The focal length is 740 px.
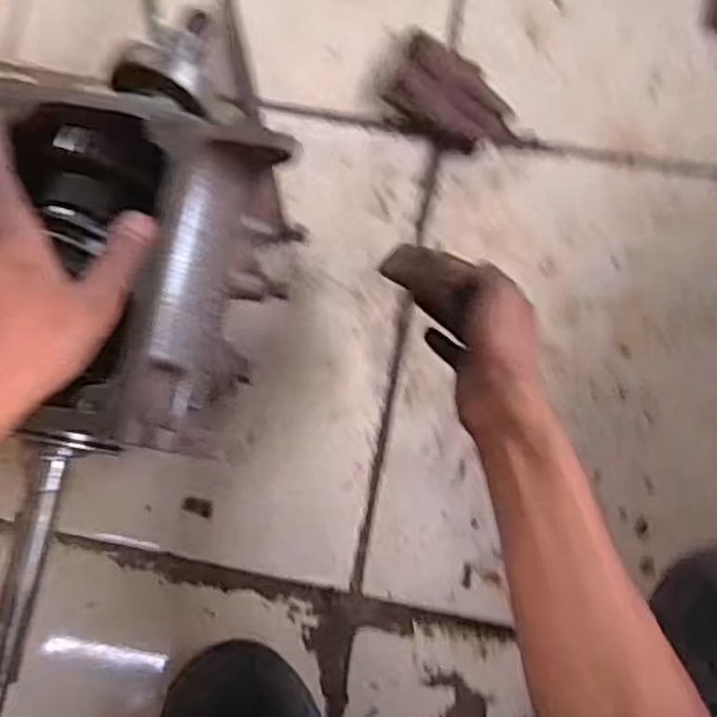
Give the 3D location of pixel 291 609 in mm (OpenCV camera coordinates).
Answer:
(-54, 204, 602)

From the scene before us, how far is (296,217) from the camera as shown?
2.118 ft

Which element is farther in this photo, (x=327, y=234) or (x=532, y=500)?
(x=327, y=234)

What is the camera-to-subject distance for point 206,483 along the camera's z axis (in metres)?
0.615

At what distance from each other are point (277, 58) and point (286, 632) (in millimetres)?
501

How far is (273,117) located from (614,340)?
354mm

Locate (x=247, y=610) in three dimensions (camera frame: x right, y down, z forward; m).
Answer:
(-0.091, 0.205, 0.602)

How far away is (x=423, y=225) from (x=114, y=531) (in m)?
0.366

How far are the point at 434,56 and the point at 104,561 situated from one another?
0.515 meters

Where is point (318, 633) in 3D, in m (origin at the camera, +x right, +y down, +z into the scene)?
(-0.032, 0.222, 0.598)

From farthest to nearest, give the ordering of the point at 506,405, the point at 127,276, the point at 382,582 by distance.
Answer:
the point at 382,582 → the point at 506,405 → the point at 127,276

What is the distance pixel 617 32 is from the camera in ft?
2.148

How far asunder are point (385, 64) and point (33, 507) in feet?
1.521

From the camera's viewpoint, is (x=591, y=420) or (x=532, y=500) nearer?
(x=532, y=500)

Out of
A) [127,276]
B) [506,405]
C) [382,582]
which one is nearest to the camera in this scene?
[127,276]

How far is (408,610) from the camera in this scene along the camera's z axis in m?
0.594

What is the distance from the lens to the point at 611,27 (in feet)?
2.154

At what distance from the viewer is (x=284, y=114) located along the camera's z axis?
66.4cm

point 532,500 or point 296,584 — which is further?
point 296,584

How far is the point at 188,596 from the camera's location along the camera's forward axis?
0.604m

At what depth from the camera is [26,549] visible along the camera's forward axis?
462 mm

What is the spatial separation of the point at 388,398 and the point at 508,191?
20.8cm

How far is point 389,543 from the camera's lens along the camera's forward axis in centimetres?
60.5
